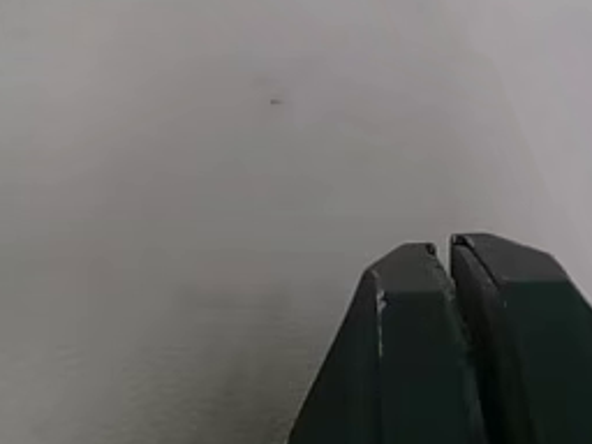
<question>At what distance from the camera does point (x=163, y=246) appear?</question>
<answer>Roughly 11.9 cm.</answer>
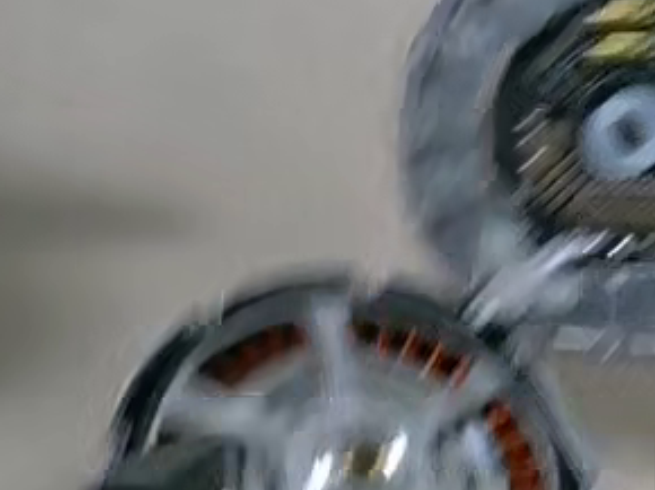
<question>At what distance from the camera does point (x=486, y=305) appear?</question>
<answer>Roughly 17.9 cm.</answer>
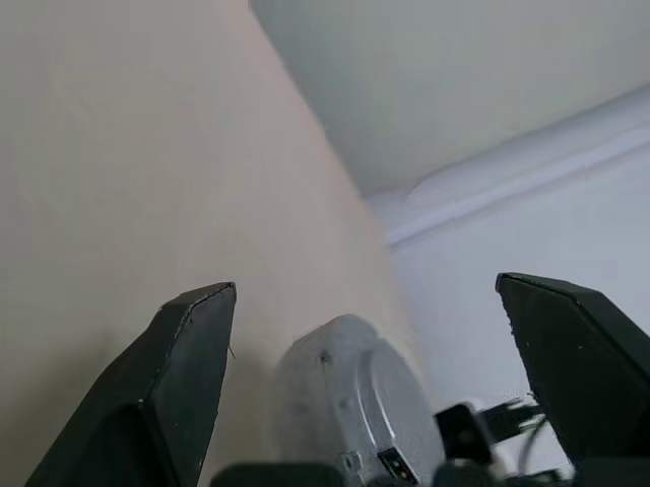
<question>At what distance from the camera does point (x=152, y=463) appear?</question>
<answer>Roughly 6.2 cm.</answer>
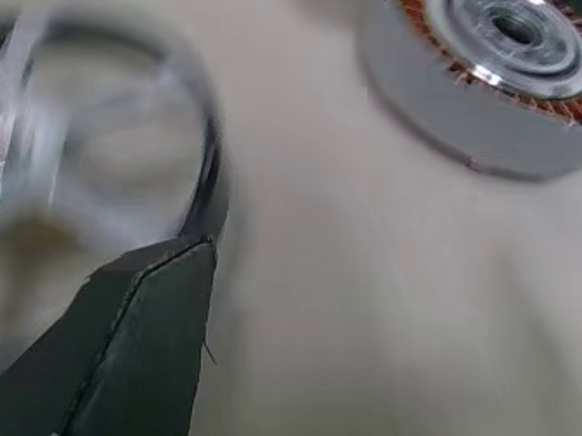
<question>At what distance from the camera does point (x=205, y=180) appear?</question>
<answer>Roughly 14.0 cm.</answer>
